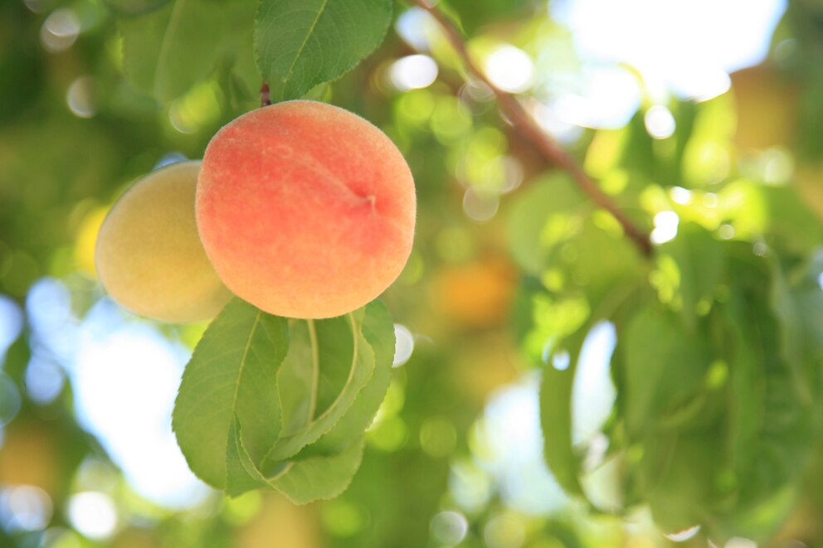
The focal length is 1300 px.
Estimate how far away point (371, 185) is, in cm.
38.8
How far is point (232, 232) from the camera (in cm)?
38.1
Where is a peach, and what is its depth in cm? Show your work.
Position in the image: (305, 210)
Edges: (212, 140), (396, 276)
Size in the image = sqrt((396 - 212)**2 + (276 - 140)**2) = 229 px
True size ~ 6.8 cm
Depth = focal length * true size / size in the image = 1300 * 6.8 / 229 = 38.6 cm
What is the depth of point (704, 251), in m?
0.555
